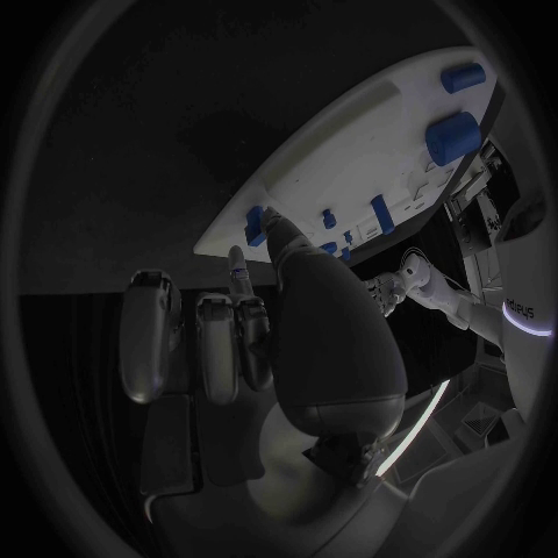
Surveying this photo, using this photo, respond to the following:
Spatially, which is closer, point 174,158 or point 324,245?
point 174,158

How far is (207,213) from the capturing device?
0.137m

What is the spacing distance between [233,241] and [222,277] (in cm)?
12.5

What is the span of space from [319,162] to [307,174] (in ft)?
0.040

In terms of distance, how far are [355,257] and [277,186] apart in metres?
0.542

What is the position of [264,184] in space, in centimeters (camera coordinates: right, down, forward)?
(-0.8, -5.7, 11.1)

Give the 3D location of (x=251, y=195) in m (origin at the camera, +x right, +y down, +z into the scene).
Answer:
(-0.020, -0.057, 0.128)

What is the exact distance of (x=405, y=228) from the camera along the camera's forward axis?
0.410 meters

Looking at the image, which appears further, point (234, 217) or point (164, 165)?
point (234, 217)

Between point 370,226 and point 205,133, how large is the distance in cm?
29.3

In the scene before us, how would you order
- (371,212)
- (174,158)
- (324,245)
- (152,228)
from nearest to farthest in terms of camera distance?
(174,158) → (152,228) → (371,212) → (324,245)

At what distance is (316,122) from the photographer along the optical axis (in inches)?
3.23

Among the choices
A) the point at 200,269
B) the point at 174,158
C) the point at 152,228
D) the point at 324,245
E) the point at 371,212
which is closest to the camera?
the point at 174,158

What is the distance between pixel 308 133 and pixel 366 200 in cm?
11.3

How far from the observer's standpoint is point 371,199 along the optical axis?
16.0 cm

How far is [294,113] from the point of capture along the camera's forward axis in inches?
3.19

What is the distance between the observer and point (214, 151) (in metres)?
0.089

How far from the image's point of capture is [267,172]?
0.358 feet

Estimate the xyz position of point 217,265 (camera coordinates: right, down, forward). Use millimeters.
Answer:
(-92, -16, 242)

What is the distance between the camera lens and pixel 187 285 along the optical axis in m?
0.263

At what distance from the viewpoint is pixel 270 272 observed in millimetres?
370

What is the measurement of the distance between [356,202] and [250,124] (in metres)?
0.134
